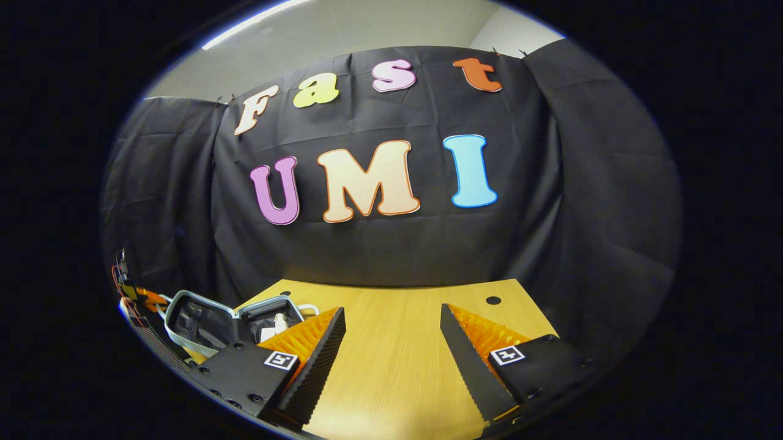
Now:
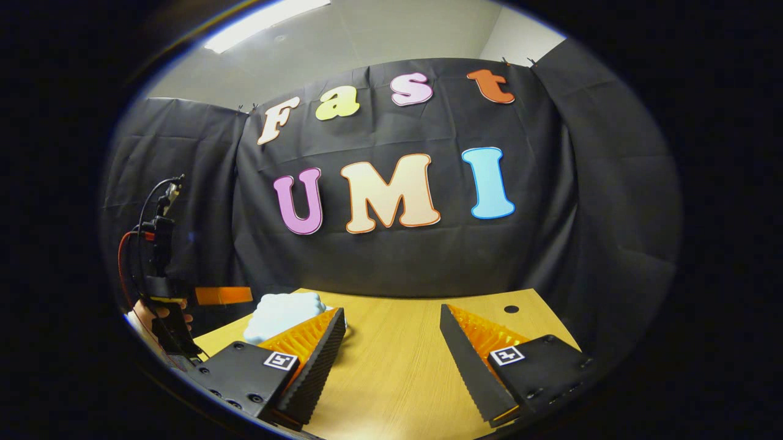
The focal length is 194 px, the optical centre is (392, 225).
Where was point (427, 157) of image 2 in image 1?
[407, 144]
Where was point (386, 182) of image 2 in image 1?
[364, 169]
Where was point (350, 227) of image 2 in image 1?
[327, 216]
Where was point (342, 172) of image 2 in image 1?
[319, 160]
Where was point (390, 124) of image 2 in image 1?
[370, 110]
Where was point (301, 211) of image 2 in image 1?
[278, 201]
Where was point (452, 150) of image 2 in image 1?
[433, 137]
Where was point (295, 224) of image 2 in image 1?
[272, 214]
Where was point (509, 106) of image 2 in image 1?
[495, 94]
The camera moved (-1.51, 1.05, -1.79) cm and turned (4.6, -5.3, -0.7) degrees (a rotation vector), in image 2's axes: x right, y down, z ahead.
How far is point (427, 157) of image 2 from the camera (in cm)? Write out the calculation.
In image 1: (407, 144)
Lens distortion: too large to triangulate
Depth by eye: about 71.1 cm
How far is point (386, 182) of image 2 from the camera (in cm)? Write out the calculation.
In image 1: (364, 169)
Lens distortion: too large to triangulate
Depth by eye: about 73.2 cm
